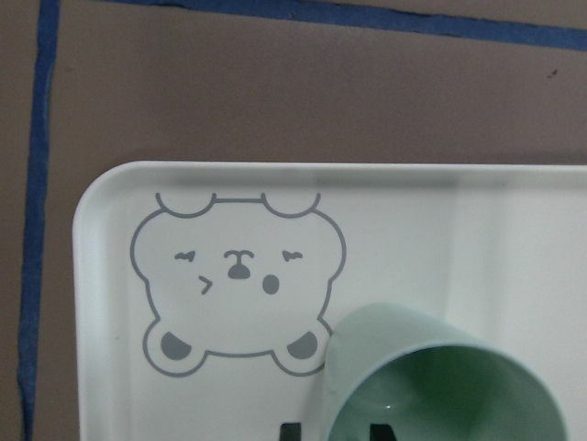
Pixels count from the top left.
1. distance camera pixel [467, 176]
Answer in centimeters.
20.2 cm
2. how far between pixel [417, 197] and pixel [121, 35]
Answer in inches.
6.2 in
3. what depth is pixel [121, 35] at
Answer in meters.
0.197 m
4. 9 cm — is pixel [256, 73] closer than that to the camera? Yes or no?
no
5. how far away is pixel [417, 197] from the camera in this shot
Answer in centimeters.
20.4 cm
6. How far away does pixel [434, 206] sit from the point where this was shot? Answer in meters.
0.204 m
